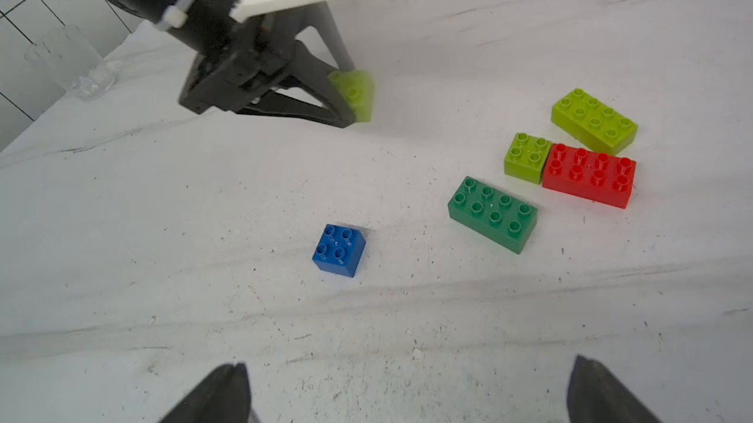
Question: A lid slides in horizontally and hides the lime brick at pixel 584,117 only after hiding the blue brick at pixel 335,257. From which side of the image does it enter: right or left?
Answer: left

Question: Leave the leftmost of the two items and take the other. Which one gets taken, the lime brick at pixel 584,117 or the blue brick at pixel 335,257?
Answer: the lime brick

